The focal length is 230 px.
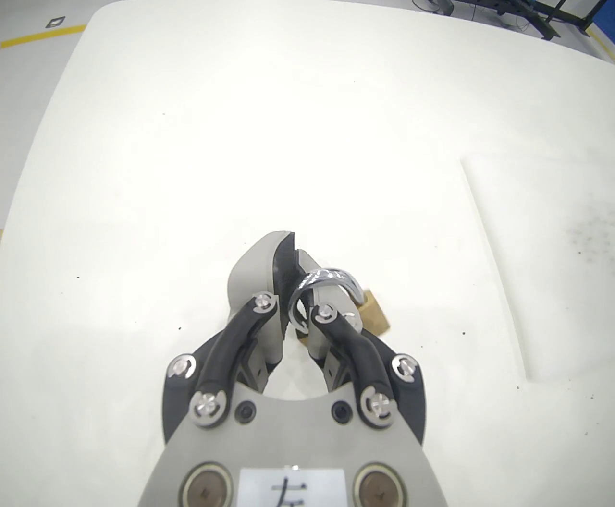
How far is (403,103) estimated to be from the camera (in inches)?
9.19

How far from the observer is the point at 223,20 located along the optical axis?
0.26 m

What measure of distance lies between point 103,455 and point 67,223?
172 millimetres

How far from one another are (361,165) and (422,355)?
0.16m

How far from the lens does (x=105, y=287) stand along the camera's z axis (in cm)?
16.4

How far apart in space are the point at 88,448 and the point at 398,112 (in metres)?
0.38

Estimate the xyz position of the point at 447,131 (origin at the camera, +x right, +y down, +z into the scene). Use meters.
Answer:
(0.151, -0.126, 0.226)

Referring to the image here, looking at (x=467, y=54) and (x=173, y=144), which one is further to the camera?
(x=467, y=54)

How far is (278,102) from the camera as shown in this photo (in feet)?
0.73

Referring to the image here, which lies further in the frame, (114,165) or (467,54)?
(467,54)

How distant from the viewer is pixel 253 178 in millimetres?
197

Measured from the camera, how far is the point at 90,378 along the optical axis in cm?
14.7

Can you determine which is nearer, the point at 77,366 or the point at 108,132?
the point at 77,366

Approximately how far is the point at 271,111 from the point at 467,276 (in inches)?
9.03

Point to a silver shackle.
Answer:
(329, 278)

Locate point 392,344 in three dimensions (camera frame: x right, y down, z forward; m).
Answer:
(0.068, 0.066, 0.165)

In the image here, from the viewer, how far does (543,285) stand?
0.18 meters

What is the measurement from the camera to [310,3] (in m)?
0.28
